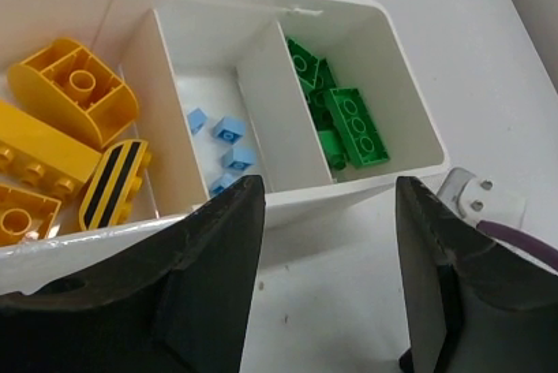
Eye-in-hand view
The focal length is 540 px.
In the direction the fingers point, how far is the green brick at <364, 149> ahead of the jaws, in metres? 0.155m
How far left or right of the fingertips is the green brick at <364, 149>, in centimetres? Right by 1.2cm
